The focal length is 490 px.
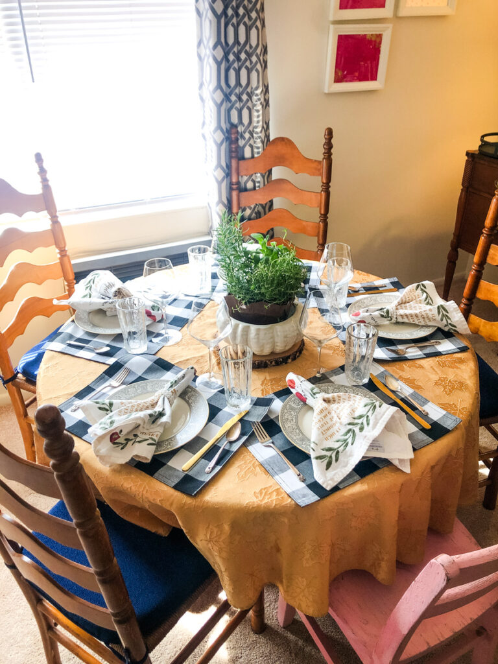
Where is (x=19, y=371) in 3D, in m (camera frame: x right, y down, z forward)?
(-0.84, 0.15, 1.78)

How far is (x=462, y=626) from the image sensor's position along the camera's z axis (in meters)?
1.00

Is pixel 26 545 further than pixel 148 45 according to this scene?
No

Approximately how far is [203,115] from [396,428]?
1.70 m

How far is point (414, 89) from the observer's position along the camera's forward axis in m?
2.62

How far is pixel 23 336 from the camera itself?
2314 mm

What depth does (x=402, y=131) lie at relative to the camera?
272 cm

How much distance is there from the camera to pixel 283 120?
93.6 inches

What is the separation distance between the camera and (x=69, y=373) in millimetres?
1286

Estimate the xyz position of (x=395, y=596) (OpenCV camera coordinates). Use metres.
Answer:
(0.32, 0.57, 1.05)

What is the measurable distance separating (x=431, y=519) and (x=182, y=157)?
193cm

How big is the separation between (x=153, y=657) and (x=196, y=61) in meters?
2.20

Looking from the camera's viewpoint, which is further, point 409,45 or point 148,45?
point 409,45

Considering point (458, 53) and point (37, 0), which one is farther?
point (458, 53)

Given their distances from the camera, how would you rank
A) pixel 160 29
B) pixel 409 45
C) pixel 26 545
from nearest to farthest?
pixel 26 545, pixel 160 29, pixel 409 45

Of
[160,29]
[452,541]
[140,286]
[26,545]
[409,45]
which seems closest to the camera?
[26,545]

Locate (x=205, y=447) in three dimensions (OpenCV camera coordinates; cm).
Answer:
(-9, 25, 104)

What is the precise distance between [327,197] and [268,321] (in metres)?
1.09

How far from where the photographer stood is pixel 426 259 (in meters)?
3.27

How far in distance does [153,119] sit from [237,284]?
4.62 feet

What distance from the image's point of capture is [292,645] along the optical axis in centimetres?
144

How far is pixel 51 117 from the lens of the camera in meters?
2.06

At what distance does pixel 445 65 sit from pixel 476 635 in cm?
268
